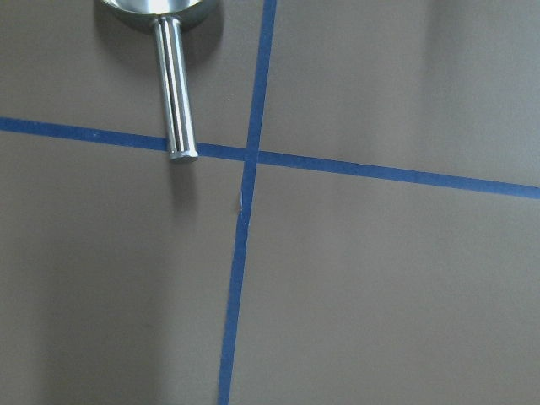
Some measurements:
Looking through the camera, the surface at (287, 163) is about 0.306 meters away.
The surface at (89, 33) lies at a distance from the surface at (80, 164) of about 0.099 meters.
From the viewpoint of this photo, the surface at (80, 164) is 0.289 meters away.
A straight line from the surface at (396, 35) to the surface at (287, 163) would be 0.139 meters long.
The distance between the camera and the surface at (396, 35) comes out to 0.317 meters.
